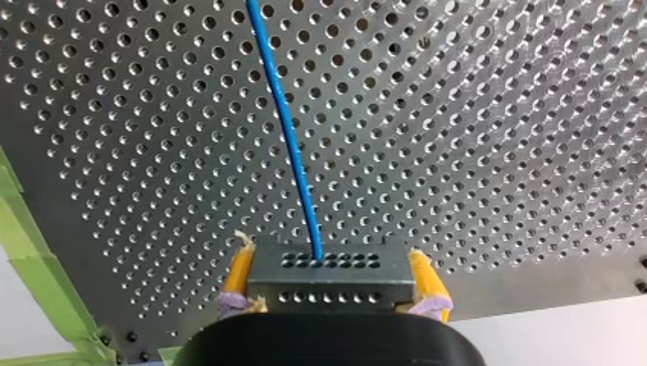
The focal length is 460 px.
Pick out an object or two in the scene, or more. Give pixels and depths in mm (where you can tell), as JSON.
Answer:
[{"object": "tabletop", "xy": [495, 115], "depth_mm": 346}, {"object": "connector", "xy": [328, 278]}, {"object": "blue cable", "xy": [283, 121]}]

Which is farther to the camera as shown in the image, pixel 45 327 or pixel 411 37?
pixel 45 327

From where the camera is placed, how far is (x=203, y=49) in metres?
0.318

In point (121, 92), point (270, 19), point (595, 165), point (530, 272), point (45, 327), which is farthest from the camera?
point (45, 327)

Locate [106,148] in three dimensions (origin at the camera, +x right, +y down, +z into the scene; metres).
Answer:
(-0.170, -0.037, 0.357)

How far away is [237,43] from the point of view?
31.6cm

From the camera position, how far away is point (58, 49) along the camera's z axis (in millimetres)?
317

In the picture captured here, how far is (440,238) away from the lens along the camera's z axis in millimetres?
407

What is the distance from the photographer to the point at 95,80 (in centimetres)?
32.8

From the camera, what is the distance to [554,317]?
18.20 inches

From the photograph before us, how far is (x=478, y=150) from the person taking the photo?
36.1cm

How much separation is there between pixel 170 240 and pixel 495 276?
300 millimetres

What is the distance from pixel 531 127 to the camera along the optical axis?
35.1 cm

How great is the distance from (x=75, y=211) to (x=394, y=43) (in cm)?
29.2

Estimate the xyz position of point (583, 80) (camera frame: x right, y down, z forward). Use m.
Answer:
(0.187, -0.084, 0.334)

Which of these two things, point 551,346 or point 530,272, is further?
point 551,346

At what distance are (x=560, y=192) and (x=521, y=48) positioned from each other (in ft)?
0.438

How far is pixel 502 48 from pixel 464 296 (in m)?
0.236
